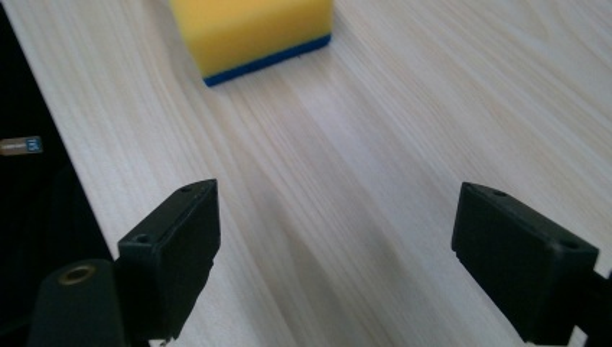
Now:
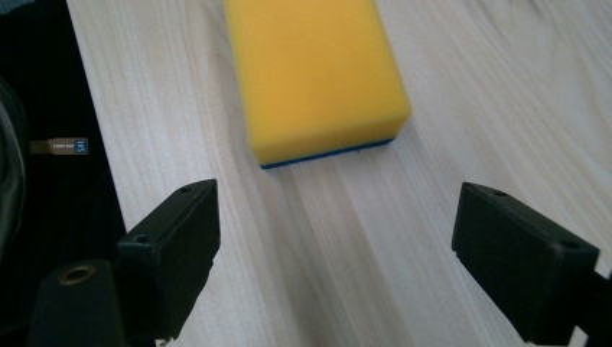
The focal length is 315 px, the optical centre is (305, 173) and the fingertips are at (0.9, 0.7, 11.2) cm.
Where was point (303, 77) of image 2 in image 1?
out of view
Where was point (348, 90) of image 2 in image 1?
out of view
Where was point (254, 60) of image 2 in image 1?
out of view
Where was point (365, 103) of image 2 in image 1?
out of view
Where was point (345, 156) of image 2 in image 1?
[289, 66]
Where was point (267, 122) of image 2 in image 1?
[196, 12]
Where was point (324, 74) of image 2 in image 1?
out of view
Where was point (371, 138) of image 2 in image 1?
[306, 33]
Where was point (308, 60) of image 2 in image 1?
out of view
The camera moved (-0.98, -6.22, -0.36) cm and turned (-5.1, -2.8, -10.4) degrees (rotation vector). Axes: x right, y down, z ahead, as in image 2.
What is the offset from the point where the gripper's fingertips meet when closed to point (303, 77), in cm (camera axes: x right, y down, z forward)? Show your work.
Same point in image 1: out of view, so can't triangulate
Estimated depth ≈ 13.4 cm
Right of the camera = (x − centre x) × depth / focal length = (303 − 305) × 13.4 / 315 = -0.1 cm
Down from the camera = (y − centre y) × depth / focal length = (77 − 173) × 13.4 / 315 = -4.1 cm
From the fingertips = (right, down, depth) − fingertips = (-0.1, -4.1, 13.4) − (0.9, 0.7, 11.2) = (-1.0, -4.8, 2.2) cm
Would closing now pinch that exact spot? no
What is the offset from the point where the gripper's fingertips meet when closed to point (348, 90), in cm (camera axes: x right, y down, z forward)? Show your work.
Same point in image 1: out of view, so can't triangulate
Estimated depth ≈ 13.3 cm
Right of the camera = (x − centre x) × depth / focal length = (348 − 305) × 13.3 / 315 = 1.8 cm
Down from the camera = (y − centre y) × depth / focal length = (90 − 173) × 13.3 / 315 = -3.5 cm
From the fingertips = (right, down, depth) − fingertips = (1.8, -3.5, 13.3) − (0.9, 0.7, 11.2) = (0.9, -4.2, 2.1) cm
Would closing now pinch that exact spot? no
